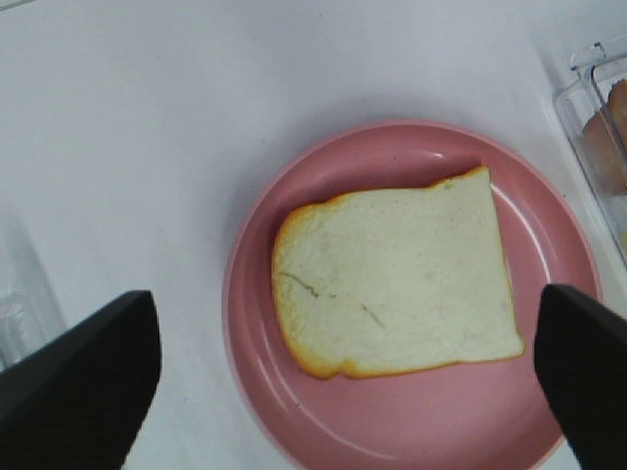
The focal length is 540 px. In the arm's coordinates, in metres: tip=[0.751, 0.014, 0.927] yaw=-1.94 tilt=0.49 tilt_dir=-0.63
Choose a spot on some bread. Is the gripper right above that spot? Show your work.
Bread: at (390, 279)
Spot straight below the gripper: (296, 276)
Offset right in the image ≈ 0.052 m
Offset up in the image ≈ -0.001 m
Image right, in the arm's axes = (cos(yaw), sin(yaw)) = (cos(-1.94), sin(-1.94)) = (-0.361, -0.933)
Image up, in the arm's axes = (-sin(yaw), cos(yaw)) = (0.933, -0.361)
Move = offset right × image right + offset up × image up = 0.052 × (-0.361, -0.933) + (-0.001) × (0.933, -0.361) = (-0.020, -0.048) m
Goal = tip + move = (0.751, 0.014) + (-0.020, -0.048) = (0.731, -0.034) m
Length of the move = √((-0.020)² + (-0.048)²) = 0.052 m
Lined up (within 0.02 m)? 0.052 ≥ 0.02, so no
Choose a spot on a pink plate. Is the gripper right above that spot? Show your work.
Pink plate: at (481, 416)
Spot straight below the gripper: (296, 276)
Offset right in the image ≈ 0.109 m
Offset up in the image ≈ -0.079 m
Image right, in the arm's axes = (cos(yaw), sin(yaw)) = (cos(-1.94), sin(-1.94)) = (-0.361, -0.933)
Image up, in the arm's axes = (-sin(yaw), cos(yaw)) = (0.933, -0.361)
Move = offset right × image right + offset up × image up = 0.109 × (-0.361, -0.933) + (-0.079) × (0.933, -0.361) = (-0.113, -0.073) m
Goal = tip + move = (0.751, 0.014) + (-0.113, -0.073) = (0.638, -0.059) m
Length of the move = √((-0.113)² + (-0.073)²) = 0.135 m
Lined up (within 0.02 m)? 0.135 ≥ 0.02, so no
